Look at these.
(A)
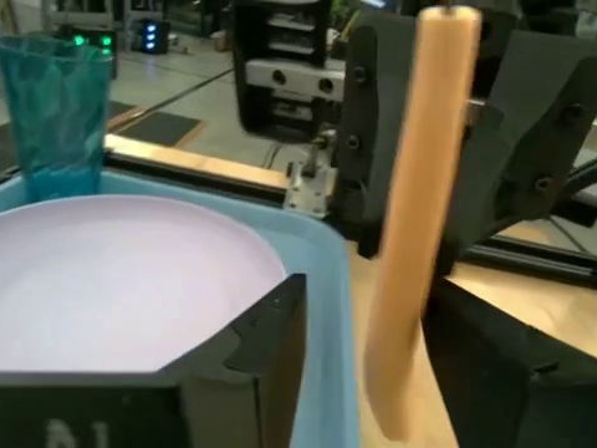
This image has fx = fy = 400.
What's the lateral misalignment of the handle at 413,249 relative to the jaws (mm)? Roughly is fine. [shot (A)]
8 mm right
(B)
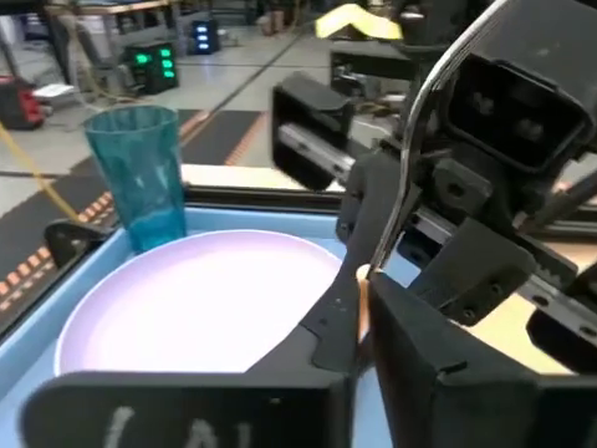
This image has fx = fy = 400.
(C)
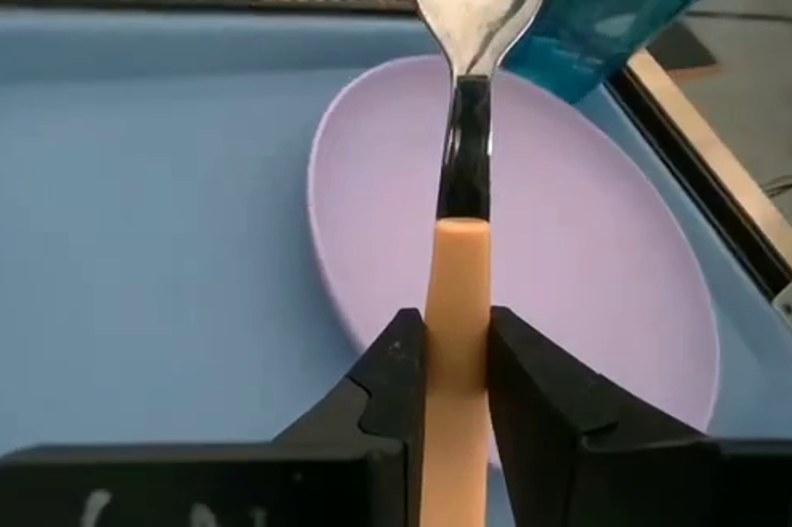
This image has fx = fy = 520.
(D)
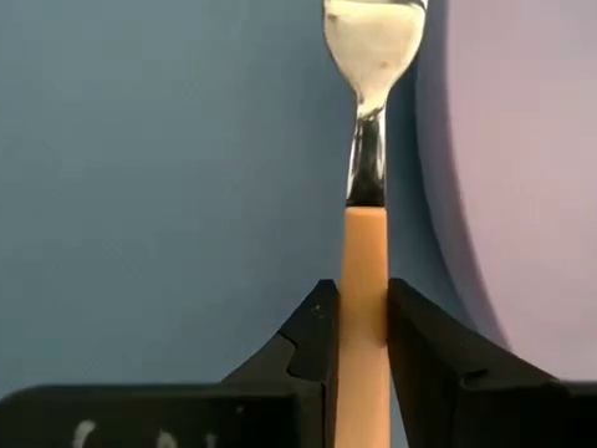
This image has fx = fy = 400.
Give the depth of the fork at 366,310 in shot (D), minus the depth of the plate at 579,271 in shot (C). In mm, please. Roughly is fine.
-216 mm
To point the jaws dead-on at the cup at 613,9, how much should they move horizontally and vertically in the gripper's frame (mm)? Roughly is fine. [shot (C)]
117 mm right, 83 mm up
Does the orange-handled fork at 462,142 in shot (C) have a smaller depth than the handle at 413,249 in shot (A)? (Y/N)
N
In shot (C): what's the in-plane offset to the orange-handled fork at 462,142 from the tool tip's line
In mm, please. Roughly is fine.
1 mm right, 39 mm up
